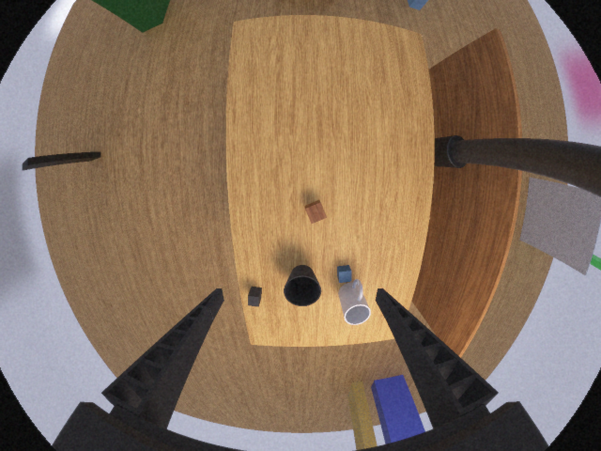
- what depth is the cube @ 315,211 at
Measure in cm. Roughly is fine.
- 45 centimeters
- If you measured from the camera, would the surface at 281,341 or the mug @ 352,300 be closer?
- The mug @ 352,300
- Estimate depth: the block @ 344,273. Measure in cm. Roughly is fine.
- 50 centimeters
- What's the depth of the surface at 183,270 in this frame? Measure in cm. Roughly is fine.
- 158 centimeters
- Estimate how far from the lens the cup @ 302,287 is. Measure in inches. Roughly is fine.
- 21 inches
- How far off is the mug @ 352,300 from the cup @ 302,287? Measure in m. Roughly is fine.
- 0.14 meters
